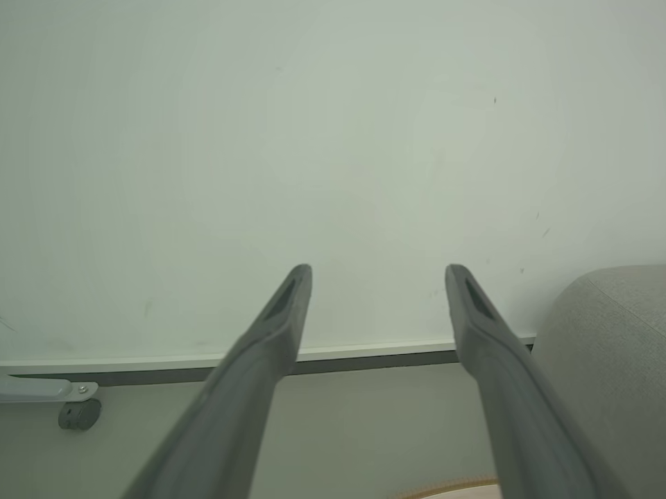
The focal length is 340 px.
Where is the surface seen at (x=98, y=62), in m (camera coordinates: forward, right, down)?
(0.479, -0.319, -0.256)

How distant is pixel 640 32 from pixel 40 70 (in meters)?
0.928

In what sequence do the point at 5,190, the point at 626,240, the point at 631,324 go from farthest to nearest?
the point at 626,240
the point at 5,190
the point at 631,324

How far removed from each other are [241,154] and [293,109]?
0.107m

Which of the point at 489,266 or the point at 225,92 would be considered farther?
the point at 489,266

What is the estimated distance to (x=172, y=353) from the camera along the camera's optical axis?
0.713 meters

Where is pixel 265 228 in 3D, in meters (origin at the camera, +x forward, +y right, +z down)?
(0.607, -0.116, -0.037)

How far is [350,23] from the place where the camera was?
474 millimetres

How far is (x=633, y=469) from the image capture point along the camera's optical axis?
420 mm

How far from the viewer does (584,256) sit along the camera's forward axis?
690 millimetres

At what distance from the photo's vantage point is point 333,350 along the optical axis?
2.410 feet

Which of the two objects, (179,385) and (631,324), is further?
(179,385)

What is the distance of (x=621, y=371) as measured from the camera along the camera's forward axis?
448 millimetres

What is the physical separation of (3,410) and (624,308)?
109.5cm

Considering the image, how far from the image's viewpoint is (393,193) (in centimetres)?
59.5

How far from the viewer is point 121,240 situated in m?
0.597

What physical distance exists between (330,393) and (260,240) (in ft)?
1.159

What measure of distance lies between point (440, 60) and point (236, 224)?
427 mm

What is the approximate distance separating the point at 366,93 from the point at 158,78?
0.298 meters

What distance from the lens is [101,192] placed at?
559mm

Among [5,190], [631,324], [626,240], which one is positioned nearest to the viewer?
[631,324]

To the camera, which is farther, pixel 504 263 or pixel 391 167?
pixel 504 263

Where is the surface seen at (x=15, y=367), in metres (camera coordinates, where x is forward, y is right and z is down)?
(0.680, -0.593, 0.221)
